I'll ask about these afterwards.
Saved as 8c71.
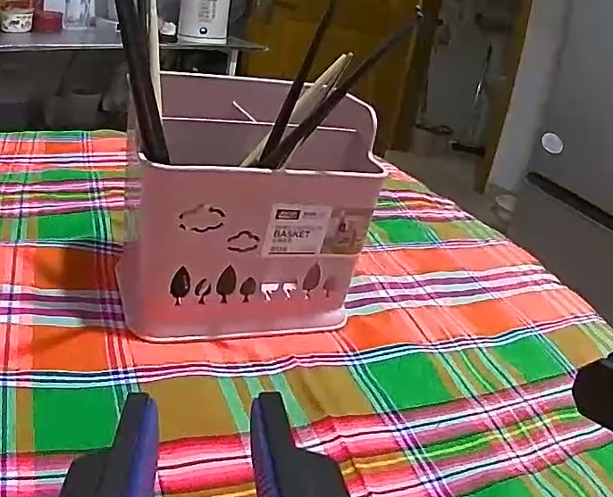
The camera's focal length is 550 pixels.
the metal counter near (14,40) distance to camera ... 121.5 cm
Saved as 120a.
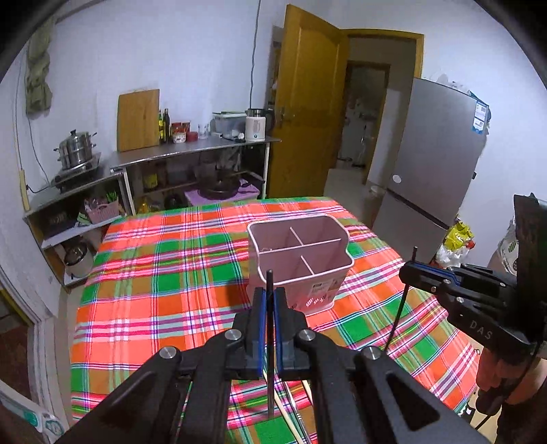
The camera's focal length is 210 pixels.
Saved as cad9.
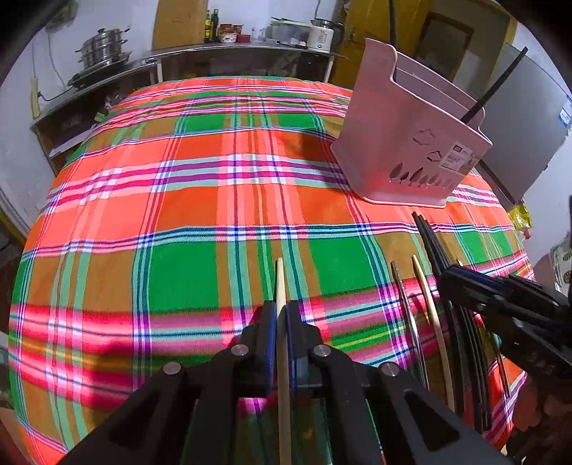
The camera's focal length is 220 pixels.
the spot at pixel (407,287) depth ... 14.9 cm
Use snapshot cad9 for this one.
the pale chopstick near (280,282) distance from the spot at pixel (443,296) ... 11.5 cm
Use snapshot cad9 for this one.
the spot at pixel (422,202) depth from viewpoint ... 20.7 cm
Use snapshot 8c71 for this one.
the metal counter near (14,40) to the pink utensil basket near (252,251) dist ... 127.4 cm
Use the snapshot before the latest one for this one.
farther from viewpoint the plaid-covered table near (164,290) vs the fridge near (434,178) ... The fridge
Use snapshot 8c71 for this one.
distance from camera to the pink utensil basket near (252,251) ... 31.5 cm
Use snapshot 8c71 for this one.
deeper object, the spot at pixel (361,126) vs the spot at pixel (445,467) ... The spot at pixel (361,126)
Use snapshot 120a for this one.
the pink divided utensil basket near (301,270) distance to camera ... 31.7 cm
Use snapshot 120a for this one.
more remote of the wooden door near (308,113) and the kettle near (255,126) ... The wooden door
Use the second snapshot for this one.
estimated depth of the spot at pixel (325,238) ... 36.1 cm
